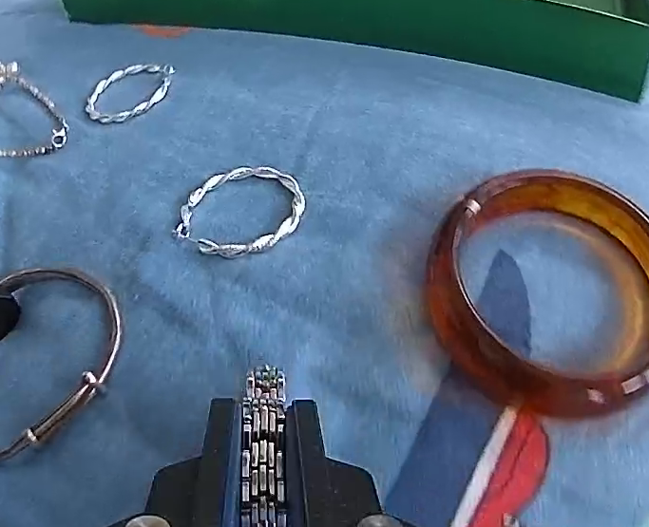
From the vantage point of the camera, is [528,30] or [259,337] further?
[528,30]

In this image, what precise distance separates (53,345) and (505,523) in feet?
0.432

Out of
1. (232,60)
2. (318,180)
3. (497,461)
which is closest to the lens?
(497,461)

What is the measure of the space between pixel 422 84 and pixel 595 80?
71mm

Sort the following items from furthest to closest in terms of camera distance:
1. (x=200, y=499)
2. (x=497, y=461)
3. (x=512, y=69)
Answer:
1. (x=512, y=69)
2. (x=497, y=461)
3. (x=200, y=499)

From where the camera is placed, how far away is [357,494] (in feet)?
0.290

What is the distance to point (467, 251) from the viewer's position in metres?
0.163

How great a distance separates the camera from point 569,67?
0.689 feet

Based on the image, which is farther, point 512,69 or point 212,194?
point 512,69

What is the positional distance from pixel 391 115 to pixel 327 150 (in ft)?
0.095

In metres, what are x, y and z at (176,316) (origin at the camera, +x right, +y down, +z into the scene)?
(-0.041, 0.015, 0.160)

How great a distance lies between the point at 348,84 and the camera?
22.0 cm

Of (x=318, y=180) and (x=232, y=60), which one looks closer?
(x=318, y=180)

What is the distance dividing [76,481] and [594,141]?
0.642 feet

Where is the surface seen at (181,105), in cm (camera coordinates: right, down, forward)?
(-5.6, -6.4, 22.4)

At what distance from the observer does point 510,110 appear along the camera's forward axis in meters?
0.203

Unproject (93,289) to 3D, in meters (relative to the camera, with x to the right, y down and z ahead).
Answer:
(-0.070, 0.008, 0.169)

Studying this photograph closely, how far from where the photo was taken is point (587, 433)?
0.126m

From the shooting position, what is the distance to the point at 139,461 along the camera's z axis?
133 mm

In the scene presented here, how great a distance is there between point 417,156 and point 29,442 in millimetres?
147

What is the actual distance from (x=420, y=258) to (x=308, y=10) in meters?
0.135

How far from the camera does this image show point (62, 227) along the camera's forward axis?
0.189 metres

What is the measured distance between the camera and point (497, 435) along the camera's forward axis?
12.9 cm
